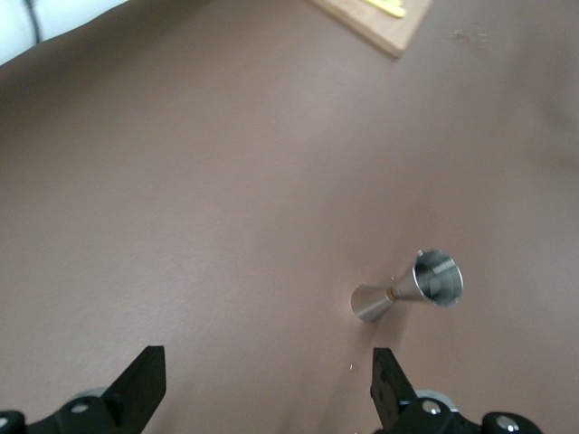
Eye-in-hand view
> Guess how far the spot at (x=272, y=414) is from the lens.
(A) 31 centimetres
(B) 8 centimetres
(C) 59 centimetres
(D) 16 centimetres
A
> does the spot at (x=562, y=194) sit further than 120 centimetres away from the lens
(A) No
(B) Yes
A
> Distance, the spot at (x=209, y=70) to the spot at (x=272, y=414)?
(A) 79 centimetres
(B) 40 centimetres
B
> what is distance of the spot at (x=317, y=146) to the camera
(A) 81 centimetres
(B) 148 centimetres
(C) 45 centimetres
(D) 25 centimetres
C
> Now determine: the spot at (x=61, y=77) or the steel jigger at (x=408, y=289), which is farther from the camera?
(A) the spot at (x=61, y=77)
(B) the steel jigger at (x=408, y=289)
A
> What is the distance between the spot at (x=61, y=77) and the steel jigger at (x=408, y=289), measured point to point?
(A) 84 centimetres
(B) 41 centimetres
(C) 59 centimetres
B
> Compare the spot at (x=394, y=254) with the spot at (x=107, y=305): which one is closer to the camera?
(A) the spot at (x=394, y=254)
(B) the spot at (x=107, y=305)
B
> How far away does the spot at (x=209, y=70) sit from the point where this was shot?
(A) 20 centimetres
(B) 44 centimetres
B
